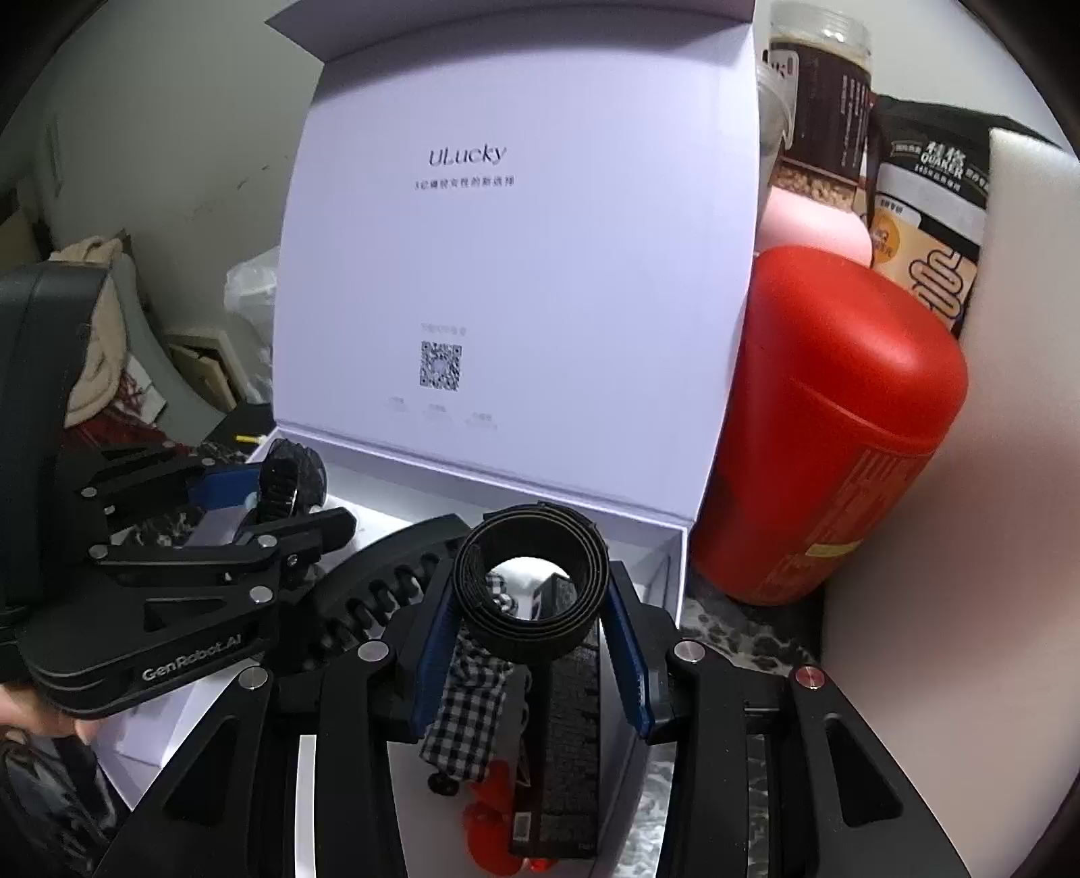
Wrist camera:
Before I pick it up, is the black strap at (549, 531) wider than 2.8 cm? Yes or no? yes
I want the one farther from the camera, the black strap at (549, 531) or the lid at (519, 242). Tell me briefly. Probably the lid.
